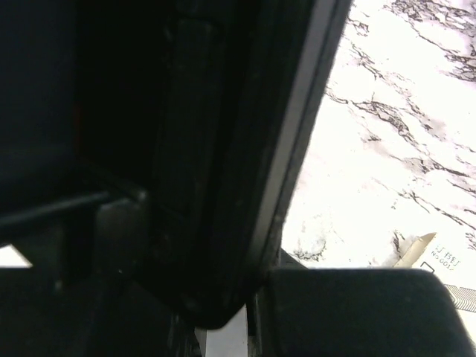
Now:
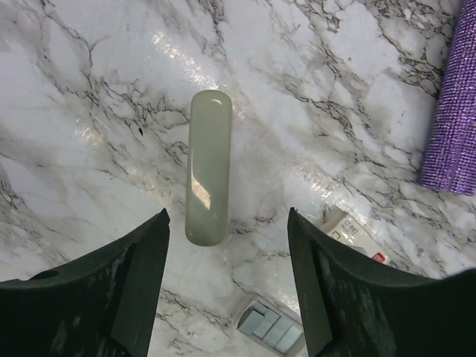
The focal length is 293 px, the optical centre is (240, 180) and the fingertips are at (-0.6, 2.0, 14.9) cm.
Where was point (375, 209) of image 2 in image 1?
[471, 235]
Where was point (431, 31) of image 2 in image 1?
[473, 30]
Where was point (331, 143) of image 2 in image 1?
[386, 149]
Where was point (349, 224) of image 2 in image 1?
[443, 250]
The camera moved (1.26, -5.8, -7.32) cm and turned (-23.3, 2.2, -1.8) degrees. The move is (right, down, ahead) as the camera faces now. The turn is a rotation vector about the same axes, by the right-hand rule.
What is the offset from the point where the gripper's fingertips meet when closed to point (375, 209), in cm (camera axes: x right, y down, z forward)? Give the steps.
In image 1: (471, 235)
Lens distortion: small
Corrected for the turn = (471, 235) rotated by (23.3, -2.2, 1.8) degrees = (454, 121)
Shift in y = 121 - 209 = -88 px
Pixels from centre = 121 - 180 = -59 px
Depth = (focal length × move down - pixels from centre × move ahead) / shift = (293 × (-5.8) - (-59) × (-7.32)) / (-88) = (-1699.4 - 431.88) / (-88) = -2131.28 / (-88) = 24.2 cm
Right of the camera = (x - centre x) × depth / focal length = (375 - 240) × 24.2 / 293 = 11.2 cm
Down from the camera = (y - centre y) × depth / focal length = (209 - 180) × 24.2 / 293 = 2.4 cm
From the fingertips = (right, down, depth) - fingertips = (11.2, 2.4, 24.2) - (-0.6, 2.0, 14.9) = (11.8, 0.4, 9.3) cm
Between the fingers? no
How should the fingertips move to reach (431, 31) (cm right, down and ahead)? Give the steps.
In image 1: (473, 30)
Lens distortion: small
Corrected for the turn = (473, 30) rotated by (23.3, -2.2, 1.8) degrees = (546, -151)
Shift in y = -151 - 31 = -182 px
Pixels from centre = -151 - 180 = -331 px
Depth = (focal length × move down - pixels from centre × move ahead) / shift = (293 × (-5.8) - (-331) × (-7.32)) / (-182) = (-1699.4 - 2422.92) / (-182) = -4122.32 / (-182) = 22.7 cm
Right of the camera ≈ 15.1 cm
Down from the camera ≈ -11.7 cm
From the fingertips = (right, down, depth) - fingertips = (15.1, -11.7, 22.7) - (-0.6, 2.0, 14.9) = (15.7, -13.7, 7.8) cm
Between the fingers? no
